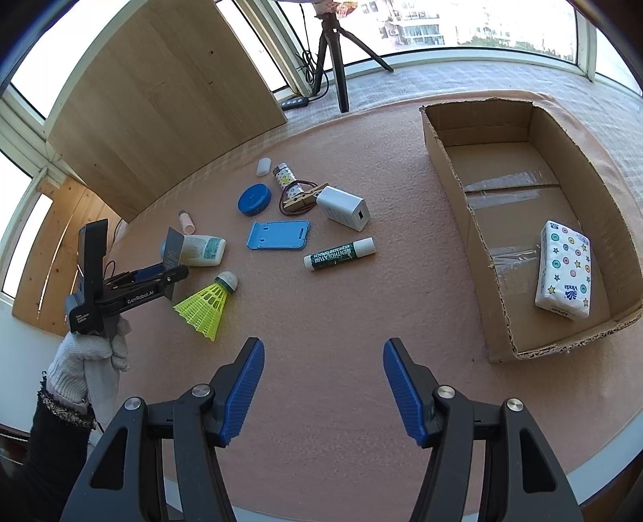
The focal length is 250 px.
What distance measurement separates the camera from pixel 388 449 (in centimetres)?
16.8

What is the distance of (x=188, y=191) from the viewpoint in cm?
45.1

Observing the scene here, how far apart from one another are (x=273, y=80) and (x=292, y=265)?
18.86 inches

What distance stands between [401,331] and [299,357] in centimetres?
9.9

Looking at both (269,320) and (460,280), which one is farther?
(269,320)

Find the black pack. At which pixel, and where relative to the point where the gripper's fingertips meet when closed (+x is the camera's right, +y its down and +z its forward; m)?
[174,247], offset (-0.203, -0.078, 0.164)

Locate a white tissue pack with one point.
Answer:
(565,269)

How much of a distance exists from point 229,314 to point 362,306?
159mm

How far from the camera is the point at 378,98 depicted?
351mm

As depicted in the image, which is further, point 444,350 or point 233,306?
point 233,306

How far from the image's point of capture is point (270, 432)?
0.686ft

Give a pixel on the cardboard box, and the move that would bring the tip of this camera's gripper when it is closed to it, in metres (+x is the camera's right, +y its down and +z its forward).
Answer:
[454, 177], offset (0.104, -0.117, 0.038)

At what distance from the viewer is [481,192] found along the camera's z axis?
21.3 cm

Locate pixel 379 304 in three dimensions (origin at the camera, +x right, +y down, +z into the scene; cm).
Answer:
(5.1, 2.4, 22.0)

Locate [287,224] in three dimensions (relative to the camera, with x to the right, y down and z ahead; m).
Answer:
(-0.043, -0.065, 0.292)

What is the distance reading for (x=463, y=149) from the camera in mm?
239

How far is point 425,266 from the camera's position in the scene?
217 mm

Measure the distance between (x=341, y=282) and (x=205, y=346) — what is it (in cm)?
18.7

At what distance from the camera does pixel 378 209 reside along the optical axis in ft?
0.848

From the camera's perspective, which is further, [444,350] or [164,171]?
[164,171]
